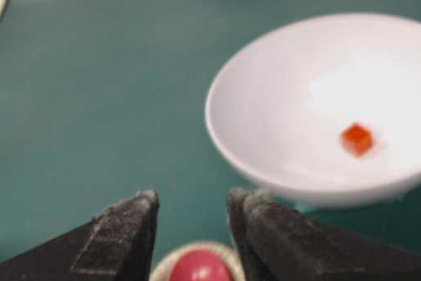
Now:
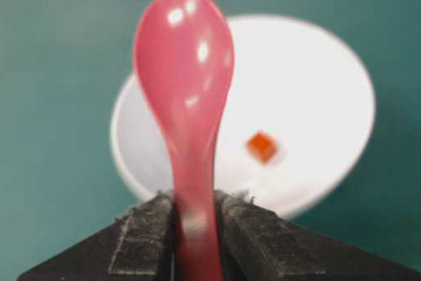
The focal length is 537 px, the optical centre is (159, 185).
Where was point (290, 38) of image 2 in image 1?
[397, 28]
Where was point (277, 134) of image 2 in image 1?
[376, 125]
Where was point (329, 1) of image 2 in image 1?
out of view
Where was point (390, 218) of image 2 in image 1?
out of view
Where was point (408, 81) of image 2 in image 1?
out of view
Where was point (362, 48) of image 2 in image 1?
out of view
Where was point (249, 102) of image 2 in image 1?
[347, 95]
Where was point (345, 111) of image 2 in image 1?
out of view
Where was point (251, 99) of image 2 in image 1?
[349, 93]
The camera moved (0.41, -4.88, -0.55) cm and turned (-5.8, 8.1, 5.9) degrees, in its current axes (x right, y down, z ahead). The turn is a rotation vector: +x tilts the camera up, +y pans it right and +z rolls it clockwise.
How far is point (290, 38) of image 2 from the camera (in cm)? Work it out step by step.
Same point in image 1: (397, 28)
Lens distortion: small
With the camera's turn undone = (397, 28) rotated by (5.8, -8.1, -5.9) degrees = (298, -43)
Parallax in y = -43 − 38 = -81 px
Pixels from centre = -43 − 185 = -228 px
Depth = (focal length × move down − pixels from centre × move ahead) ÷ parallax = (537 × (-4.88) − (-228) × (-0.55)) ÷ (-81) = (-2620.56 − 125.4) ÷ (-81) = -2745.96 ÷ (-81) = 33.9 cm
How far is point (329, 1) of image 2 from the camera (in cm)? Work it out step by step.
Same point in image 1: out of view, so can't triangulate
Estimated depth ≈ 44.1 cm
